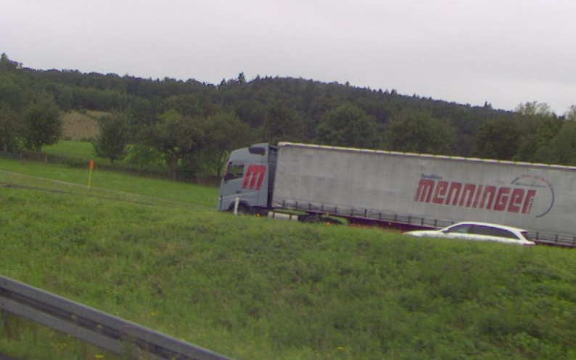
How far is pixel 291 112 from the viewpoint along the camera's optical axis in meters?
78.7

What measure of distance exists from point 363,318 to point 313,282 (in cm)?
151

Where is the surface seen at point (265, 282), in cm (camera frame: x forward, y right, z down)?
(989, -33, 137)

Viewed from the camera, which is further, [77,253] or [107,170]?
[107,170]

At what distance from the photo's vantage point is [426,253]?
36.9 ft

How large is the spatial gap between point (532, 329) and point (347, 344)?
2.32 meters

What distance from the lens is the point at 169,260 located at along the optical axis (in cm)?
1126

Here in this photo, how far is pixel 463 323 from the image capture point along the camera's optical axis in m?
8.98

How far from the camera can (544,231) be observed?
82.2 ft

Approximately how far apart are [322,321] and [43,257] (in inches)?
205

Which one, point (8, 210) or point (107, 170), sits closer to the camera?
point (8, 210)

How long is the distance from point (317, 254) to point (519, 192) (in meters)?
19.3

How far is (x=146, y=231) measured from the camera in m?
12.7

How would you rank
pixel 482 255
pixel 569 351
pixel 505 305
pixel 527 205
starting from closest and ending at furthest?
1. pixel 569 351
2. pixel 505 305
3. pixel 482 255
4. pixel 527 205

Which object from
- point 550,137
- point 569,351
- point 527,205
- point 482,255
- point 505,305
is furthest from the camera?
point 550,137

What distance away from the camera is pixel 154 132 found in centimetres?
7942

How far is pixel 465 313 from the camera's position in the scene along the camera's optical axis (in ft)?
29.8

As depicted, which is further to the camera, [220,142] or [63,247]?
[220,142]

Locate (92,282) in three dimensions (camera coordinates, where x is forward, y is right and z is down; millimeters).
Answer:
(10426, -2875, 1450)

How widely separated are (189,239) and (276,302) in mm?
3447

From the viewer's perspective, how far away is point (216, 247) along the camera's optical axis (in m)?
11.9

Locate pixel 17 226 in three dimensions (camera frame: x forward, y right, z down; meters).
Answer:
(12.85, -4.90, 0.82)

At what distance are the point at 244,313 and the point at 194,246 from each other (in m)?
2.96
